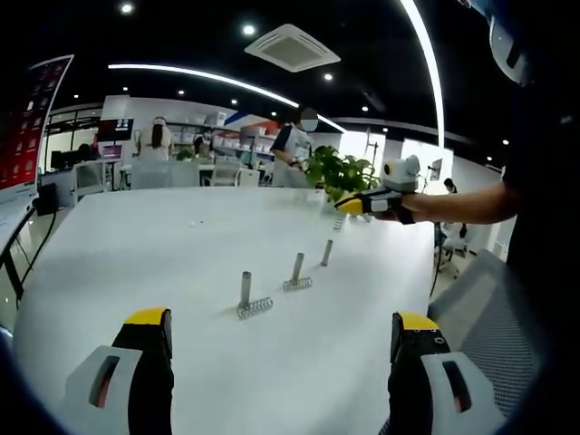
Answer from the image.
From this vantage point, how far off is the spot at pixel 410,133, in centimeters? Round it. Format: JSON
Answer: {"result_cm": 397}
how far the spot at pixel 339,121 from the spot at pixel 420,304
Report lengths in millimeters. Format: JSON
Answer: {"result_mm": 5913}
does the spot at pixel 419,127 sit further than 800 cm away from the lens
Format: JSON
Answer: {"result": false}
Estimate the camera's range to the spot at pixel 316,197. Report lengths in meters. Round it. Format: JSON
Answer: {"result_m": 1.37}
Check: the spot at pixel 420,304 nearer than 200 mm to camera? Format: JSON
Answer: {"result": false}
